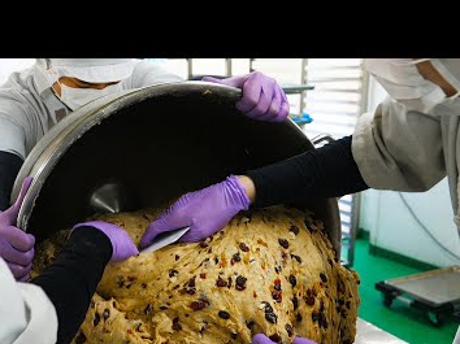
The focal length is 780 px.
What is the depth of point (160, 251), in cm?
130.9
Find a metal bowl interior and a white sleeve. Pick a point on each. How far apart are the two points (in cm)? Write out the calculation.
Metal bowl interior: pixel (152, 153), depth ≈ 140.4 cm
White sleeve: pixel (399, 148), depth ≈ 131.9 cm
Gap in the image plane ≈ 41.9 cm
Depth gap = 140.4 - 131.9 = 8.5 cm
Total distance = √(gap in the image plane² + depth gap²) = √(41.9² + 8.5²) = 42.8 cm
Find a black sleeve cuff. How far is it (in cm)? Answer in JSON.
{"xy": [73, 286], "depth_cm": 104.6}
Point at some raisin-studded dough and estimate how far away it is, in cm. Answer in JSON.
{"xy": [208, 310], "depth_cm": 122.0}
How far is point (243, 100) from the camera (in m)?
1.30
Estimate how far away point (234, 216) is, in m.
1.39
